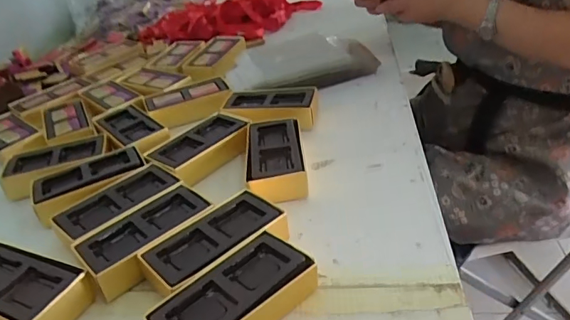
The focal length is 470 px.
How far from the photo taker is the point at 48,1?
40.22 inches

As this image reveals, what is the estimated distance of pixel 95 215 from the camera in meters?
0.440

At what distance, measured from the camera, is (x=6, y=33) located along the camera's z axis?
106.3 cm

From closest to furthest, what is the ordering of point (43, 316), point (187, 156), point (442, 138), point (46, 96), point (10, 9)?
point (43, 316) < point (187, 156) < point (46, 96) < point (442, 138) < point (10, 9)

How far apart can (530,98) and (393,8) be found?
0.294m

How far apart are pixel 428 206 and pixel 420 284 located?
0.096m

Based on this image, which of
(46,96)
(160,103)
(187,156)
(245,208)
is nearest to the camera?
(245,208)

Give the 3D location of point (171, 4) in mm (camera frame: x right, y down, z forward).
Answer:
(-253, -345, 1047)

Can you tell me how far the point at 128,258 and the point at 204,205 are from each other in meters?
0.078

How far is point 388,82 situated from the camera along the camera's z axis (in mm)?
658

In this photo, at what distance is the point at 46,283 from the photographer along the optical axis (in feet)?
1.224

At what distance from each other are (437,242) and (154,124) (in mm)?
359

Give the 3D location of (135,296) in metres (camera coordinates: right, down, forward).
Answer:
(-0.122, 0.112, 0.385)

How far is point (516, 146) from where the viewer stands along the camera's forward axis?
75.3 centimetres

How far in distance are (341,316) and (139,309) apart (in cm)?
15.9

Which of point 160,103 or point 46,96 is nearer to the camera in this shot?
point 160,103

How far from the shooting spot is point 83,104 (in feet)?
2.180

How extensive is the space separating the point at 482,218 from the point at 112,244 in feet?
1.819

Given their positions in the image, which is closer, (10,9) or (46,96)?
(46,96)

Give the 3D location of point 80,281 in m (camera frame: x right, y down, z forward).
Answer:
(-0.159, 0.094, 0.364)

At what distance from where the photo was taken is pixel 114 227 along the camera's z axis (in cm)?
41.6

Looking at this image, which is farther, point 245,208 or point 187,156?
point 187,156

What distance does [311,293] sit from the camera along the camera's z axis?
1.197 feet
